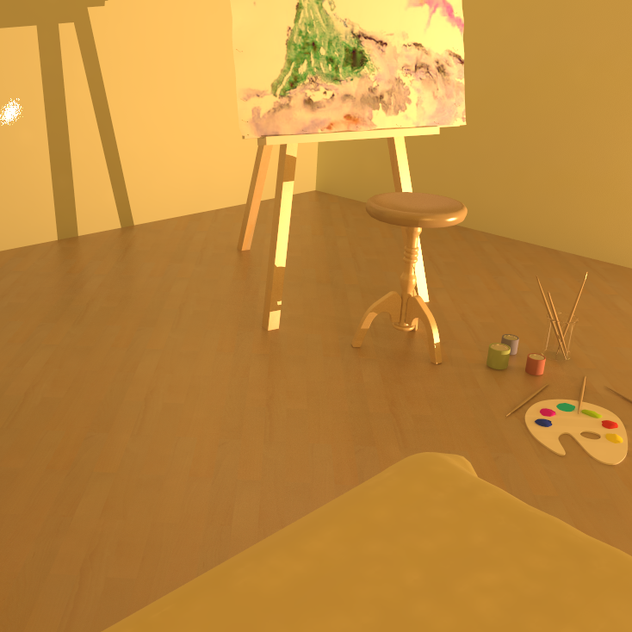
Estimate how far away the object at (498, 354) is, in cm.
271.3
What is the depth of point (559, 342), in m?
2.728
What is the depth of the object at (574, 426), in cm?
232.4
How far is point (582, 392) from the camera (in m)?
2.518
